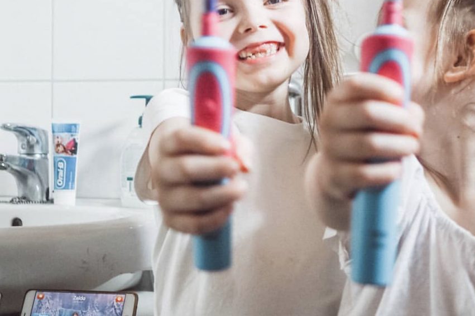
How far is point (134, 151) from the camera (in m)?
0.97
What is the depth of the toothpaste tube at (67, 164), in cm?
99.1
